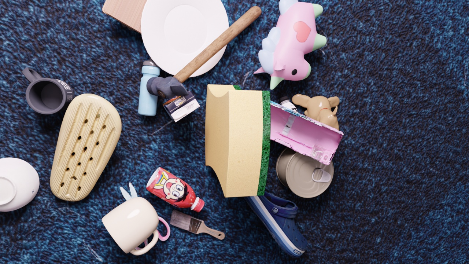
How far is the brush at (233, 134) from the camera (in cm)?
70.5
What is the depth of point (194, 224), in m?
0.829
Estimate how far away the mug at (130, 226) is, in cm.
74.3
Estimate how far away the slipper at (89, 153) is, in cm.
72.3
